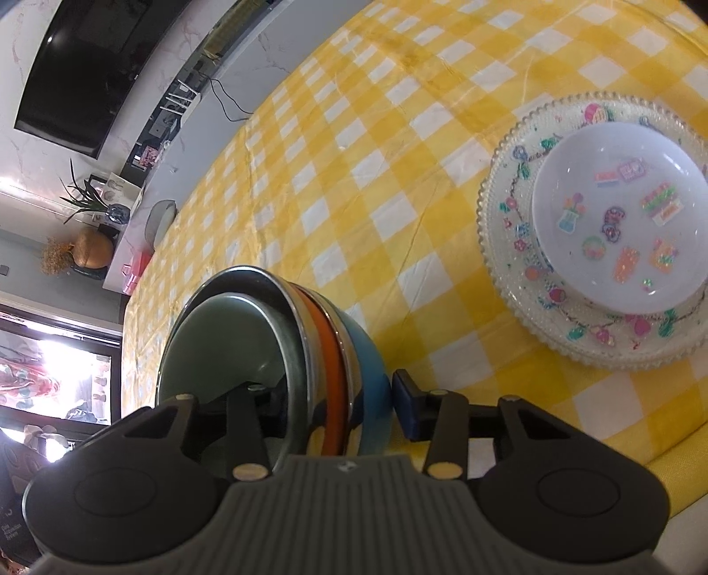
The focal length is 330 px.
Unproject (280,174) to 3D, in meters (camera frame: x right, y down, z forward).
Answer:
(-0.074, -0.137, 0.343)

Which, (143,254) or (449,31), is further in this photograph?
(143,254)

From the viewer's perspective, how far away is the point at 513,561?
0.032 metres

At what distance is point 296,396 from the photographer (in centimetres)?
9.7

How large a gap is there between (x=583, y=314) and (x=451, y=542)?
12.3cm

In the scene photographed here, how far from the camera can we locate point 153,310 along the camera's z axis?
0.549 m

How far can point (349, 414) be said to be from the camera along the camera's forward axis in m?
0.104

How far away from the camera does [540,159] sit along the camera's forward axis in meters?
0.147

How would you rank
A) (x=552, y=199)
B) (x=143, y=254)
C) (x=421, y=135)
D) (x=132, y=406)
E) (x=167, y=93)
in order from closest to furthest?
(x=552, y=199), (x=421, y=135), (x=132, y=406), (x=167, y=93), (x=143, y=254)

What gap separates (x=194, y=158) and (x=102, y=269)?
1.319 metres

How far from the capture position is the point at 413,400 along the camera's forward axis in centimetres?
10.1

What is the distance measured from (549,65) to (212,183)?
19.45 inches

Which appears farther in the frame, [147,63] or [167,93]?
[167,93]

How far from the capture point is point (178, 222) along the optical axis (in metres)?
0.564

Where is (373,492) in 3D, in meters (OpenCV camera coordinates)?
(0.004, 0.034, 0.051)

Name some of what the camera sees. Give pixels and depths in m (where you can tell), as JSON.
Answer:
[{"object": "beaded glass plate", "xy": [509, 248]}, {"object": "white dish", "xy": [619, 230], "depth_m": 0.111}, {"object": "blue bowl", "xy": [371, 371], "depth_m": 0.122}]

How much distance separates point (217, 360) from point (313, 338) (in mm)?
79

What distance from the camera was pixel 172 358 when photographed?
15.2cm
